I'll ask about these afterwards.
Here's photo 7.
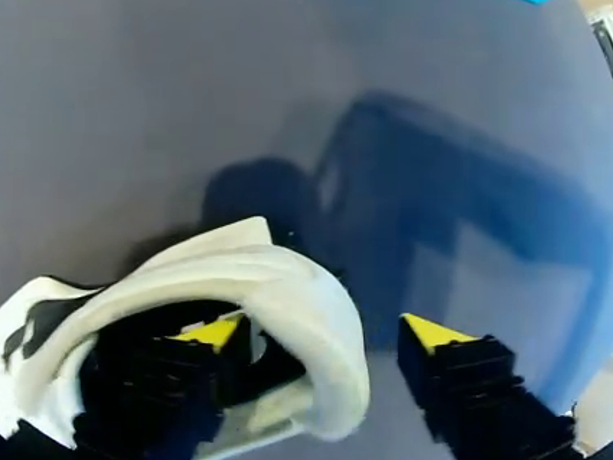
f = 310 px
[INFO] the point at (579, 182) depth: 263 millimeters
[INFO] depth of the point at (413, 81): 199 millimeters
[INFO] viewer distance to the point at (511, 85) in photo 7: 228 millimeters
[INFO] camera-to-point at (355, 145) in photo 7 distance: 190 millimeters
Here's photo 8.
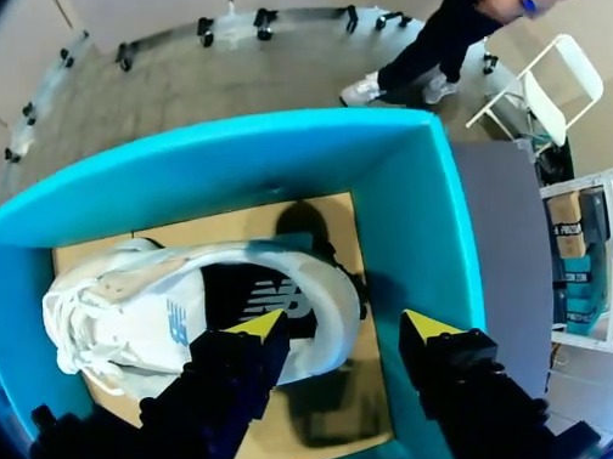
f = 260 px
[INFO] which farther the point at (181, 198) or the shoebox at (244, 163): the point at (181, 198)
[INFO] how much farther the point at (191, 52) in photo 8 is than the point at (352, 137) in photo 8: 924 millimeters
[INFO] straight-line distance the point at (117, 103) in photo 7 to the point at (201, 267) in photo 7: 138 millimeters
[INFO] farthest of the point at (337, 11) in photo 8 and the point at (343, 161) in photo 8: the point at (337, 11) in photo 8
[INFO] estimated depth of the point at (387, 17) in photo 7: 193 millimeters
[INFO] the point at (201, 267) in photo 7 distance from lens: 94 millimeters
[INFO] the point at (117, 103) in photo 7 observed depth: 153 millimeters
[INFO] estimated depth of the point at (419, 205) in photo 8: 118 millimeters
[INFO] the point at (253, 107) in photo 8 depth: 1044 millimeters
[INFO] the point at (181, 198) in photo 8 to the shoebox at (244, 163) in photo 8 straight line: 61 millimeters
